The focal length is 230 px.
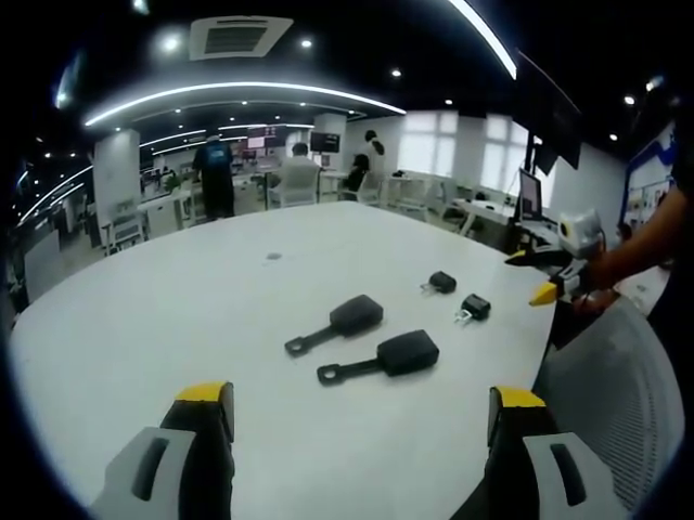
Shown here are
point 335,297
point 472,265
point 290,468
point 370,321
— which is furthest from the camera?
point 472,265

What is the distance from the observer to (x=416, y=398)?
24.4 cm

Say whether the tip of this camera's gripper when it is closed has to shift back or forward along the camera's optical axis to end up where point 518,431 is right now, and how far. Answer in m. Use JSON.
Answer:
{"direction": "back", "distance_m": 0.060}

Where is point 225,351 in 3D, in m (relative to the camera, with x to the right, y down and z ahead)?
(-0.185, 0.099, 0.276)

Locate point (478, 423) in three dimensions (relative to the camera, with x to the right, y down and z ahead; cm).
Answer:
(14.3, 16.7, 20.6)

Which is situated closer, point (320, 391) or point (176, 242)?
point (320, 391)

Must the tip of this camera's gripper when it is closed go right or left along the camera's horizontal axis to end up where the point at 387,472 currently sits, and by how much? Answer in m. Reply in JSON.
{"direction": "right", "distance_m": 0.026}

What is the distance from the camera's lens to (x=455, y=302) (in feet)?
1.423

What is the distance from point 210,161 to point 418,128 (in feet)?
14.728

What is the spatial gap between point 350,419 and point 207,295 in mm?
346

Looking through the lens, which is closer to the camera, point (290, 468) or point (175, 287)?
point (290, 468)

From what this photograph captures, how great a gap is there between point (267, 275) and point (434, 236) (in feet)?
2.034

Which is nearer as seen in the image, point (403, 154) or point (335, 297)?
point (335, 297)

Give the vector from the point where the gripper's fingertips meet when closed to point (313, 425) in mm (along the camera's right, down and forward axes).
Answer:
(-48, 92, 89)

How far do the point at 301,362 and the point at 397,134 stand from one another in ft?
19.355

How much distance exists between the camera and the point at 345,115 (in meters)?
5.171

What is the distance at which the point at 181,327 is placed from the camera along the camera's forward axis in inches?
11.56

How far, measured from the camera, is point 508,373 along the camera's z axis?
0.270 m

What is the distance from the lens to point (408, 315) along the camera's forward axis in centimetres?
38.7

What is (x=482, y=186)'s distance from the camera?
3.747m

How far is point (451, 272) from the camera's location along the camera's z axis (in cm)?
55.8

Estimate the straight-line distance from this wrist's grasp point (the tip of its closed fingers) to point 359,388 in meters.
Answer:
0.155

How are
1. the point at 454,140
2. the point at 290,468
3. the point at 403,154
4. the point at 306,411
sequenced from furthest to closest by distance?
the point at 403,154 → the point at 454,140 → the point at 306,411 → the point at 290,468

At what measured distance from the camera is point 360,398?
24.1cm

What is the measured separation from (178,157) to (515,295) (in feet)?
21.176

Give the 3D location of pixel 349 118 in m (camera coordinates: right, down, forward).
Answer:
(-0.202, -4.565, 5.333)

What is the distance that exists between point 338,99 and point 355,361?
19.237 feet
